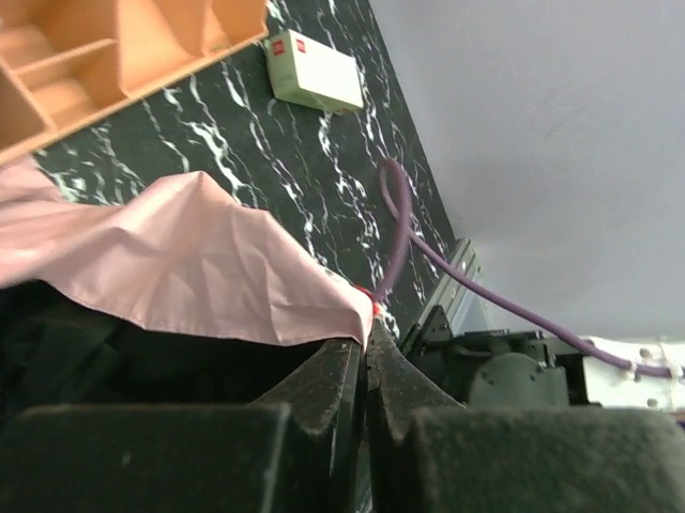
Between the point at (551, 357) and the point at (474, 53), the object deeper in the scene is the point at (474, 53).
Between the point at (551, 357) and the point at (108, 150), the distance is 0.341 m.
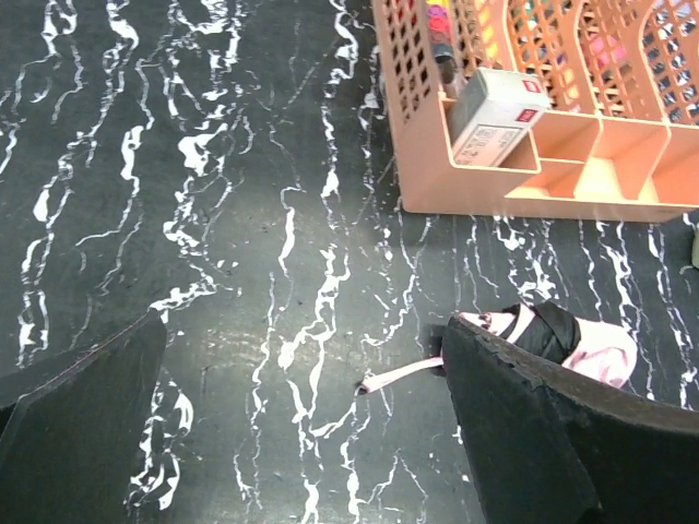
Between the point at (147, 68) and the point at (81, 218), the distance is 0.157 m.
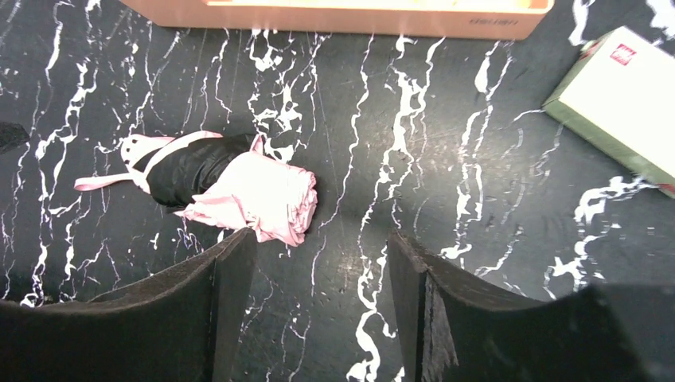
Between the point at (604, 260) and the point at (186, 234), the distance is 0.345 m.
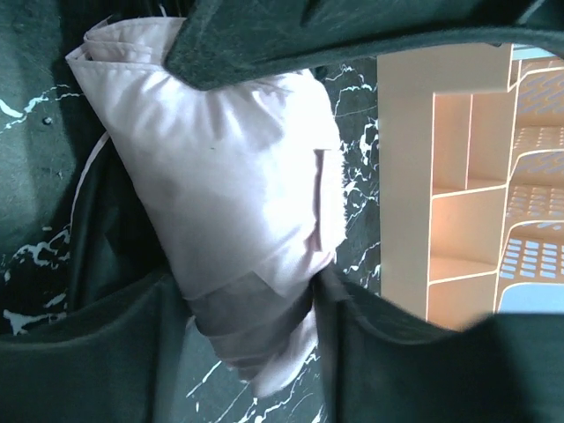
Between the point at (263, 102) and the point at (478, 137), the distance is 0.275 m.
